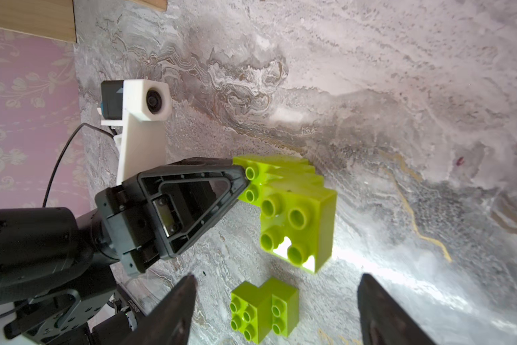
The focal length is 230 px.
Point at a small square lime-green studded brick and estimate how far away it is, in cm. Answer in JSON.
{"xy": [251, 321], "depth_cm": 18.7}
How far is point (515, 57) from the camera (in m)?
0.109
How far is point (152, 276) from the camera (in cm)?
40.1
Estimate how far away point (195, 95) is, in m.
0.267
